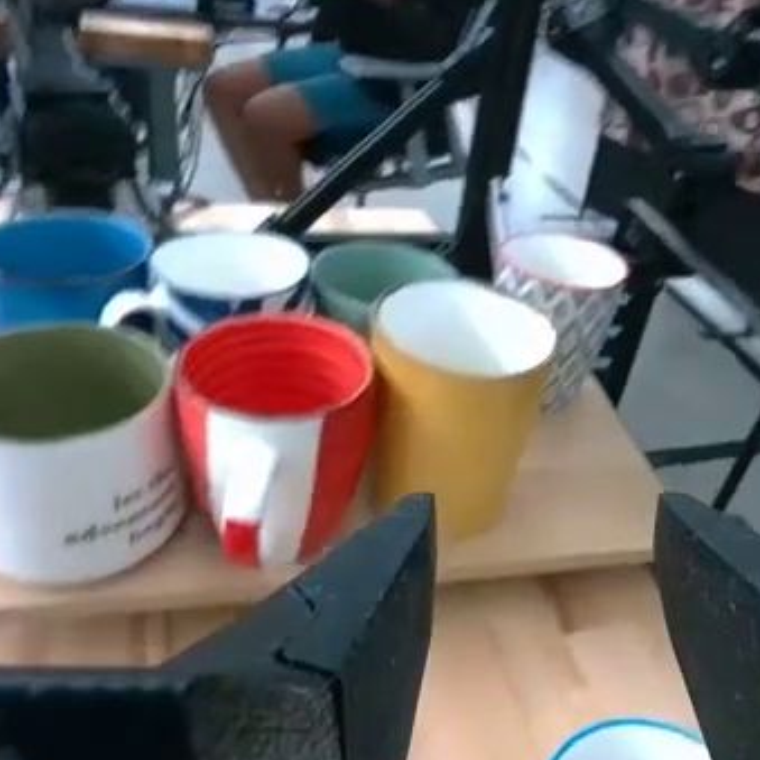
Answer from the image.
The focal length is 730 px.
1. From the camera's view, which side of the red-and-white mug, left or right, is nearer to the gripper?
Right
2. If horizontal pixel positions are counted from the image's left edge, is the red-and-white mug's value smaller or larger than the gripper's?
Smaller
